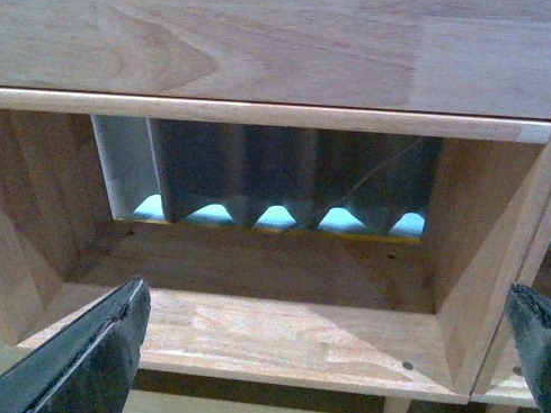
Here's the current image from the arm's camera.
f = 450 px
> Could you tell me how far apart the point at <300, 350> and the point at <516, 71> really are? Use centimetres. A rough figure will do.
Around 43 centimetres.
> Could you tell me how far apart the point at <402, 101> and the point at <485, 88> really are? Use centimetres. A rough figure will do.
Around 6 centimetres.
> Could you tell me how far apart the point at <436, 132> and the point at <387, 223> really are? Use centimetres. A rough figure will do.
Around 48 centimetres.
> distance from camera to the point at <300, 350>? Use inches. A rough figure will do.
Around 24 inches.
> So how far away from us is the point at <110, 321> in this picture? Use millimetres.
Around 84 millimetres.
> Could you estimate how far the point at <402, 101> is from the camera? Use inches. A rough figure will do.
Around 14 inches.
